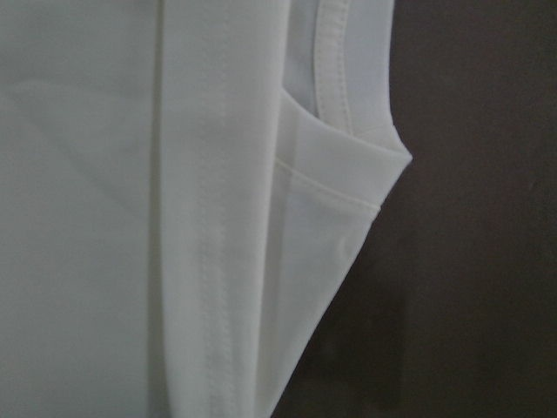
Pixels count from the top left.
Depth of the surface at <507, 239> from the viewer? 16.6 centimetres
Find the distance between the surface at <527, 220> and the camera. 16.8 centimetres
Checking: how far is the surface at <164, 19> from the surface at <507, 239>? 15.5 centimetres
